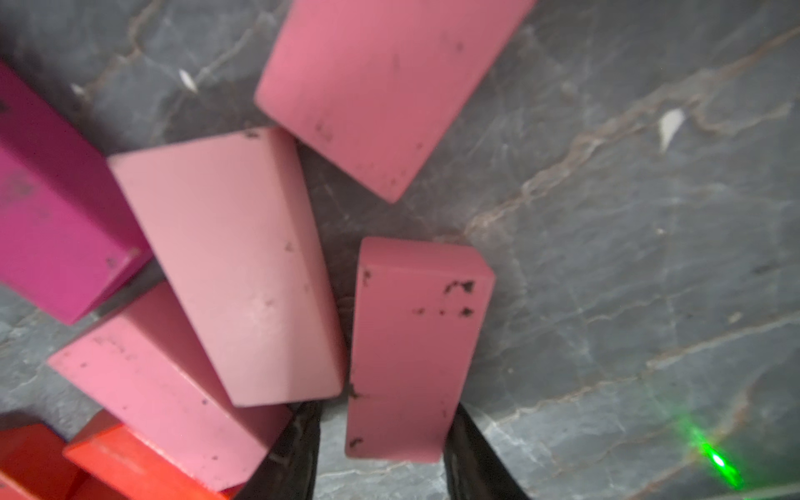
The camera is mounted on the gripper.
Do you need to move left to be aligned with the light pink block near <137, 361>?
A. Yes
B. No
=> A
